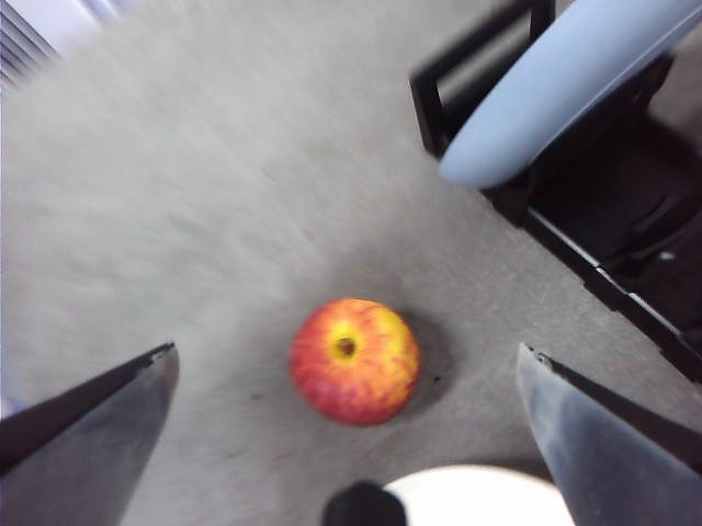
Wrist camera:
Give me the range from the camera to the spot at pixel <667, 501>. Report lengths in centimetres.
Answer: Roughly 6.7 centimetres from the viewpoint.
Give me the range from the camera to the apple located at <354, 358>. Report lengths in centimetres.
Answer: Roughly 26.0 centimetres from the viewpoint.
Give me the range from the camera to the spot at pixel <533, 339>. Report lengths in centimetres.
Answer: Roughly 30.1 centimetres from the viewpoint.
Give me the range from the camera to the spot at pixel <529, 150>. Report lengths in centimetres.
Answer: Roughly 23.5 centimetres from the viewpoint.
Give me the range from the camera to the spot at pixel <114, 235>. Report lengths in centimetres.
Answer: Roughly 42.0 centimetres from the viewpoint.
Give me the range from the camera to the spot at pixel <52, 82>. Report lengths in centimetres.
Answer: Roughly 53.2 centimetres from the viewpoint.
